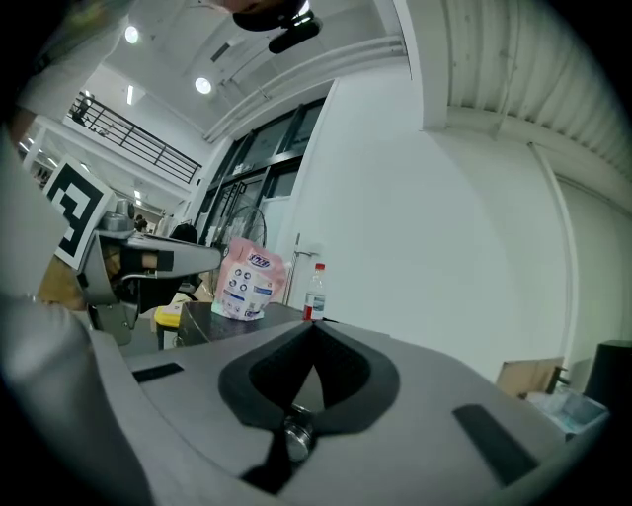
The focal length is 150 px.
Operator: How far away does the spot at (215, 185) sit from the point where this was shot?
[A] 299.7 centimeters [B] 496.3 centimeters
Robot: [A] 299.7 centimeters
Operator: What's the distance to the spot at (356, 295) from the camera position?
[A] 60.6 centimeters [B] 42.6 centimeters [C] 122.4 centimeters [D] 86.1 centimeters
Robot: [D] 86.1 centimeters
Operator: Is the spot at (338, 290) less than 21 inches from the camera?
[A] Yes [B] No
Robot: [B] No
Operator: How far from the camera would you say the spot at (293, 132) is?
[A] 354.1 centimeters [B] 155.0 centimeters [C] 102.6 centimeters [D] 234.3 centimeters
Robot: [D] 234.3 centimeters
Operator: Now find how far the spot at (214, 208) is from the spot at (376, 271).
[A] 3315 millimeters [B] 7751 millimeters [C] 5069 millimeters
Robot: [A] 3315 millimeters
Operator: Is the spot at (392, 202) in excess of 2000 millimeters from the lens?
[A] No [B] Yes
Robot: [A] No
